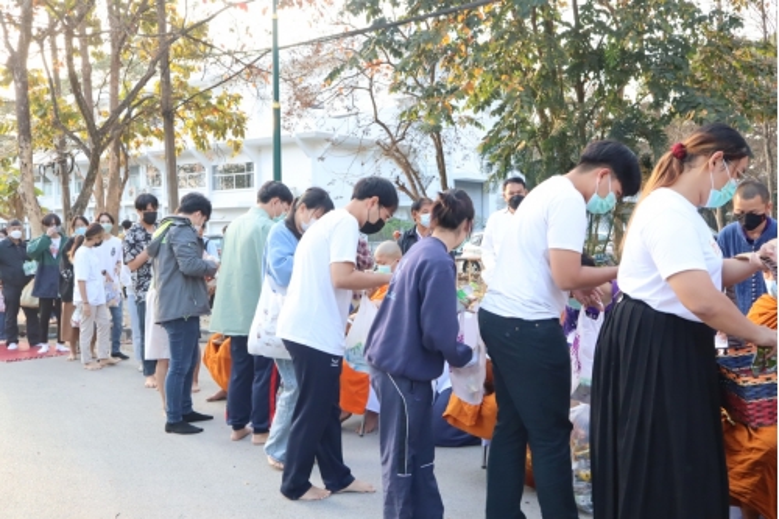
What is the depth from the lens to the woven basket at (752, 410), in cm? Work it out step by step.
Edge pixels: (721, 410), (776, 413)
Physical span parallel to the image plane ≈ 22.1 cm
Span in pixels = √((776 − 721)² + (413 − 410)²) = 55 px
Focal length ≈ 820 px
Depth = focal length × physical span ÷ span in pixels = 820 × 22.1 ÷ 55 = 329.5 cm
